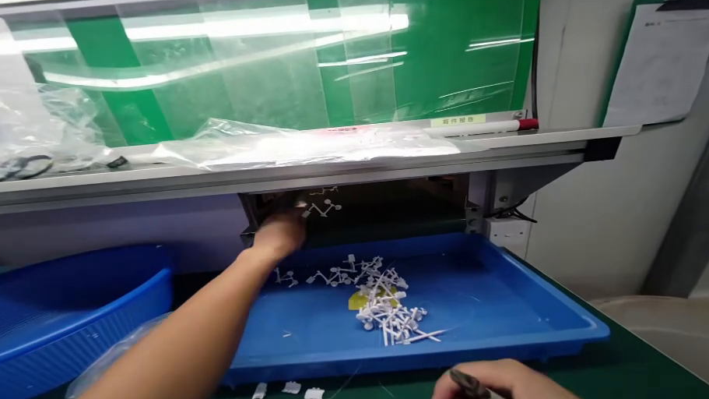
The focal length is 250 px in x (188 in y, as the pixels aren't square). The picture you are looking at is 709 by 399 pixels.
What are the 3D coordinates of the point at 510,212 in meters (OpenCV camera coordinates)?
(0.385, 0.044, 0.603)

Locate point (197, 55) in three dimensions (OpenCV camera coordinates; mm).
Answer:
(-273, -330, 447)

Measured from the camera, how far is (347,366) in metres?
0.306

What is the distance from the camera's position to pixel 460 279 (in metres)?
0.547

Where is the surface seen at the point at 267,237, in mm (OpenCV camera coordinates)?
(-131, 76, 374)

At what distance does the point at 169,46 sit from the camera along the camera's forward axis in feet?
1.426

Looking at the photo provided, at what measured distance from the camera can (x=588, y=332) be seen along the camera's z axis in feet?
0.988

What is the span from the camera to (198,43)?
440 millimetres

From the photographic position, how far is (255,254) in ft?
1.076

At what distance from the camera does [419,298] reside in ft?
1.572

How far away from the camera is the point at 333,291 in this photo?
52.9cm

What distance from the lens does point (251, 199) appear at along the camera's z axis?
26.04 inches
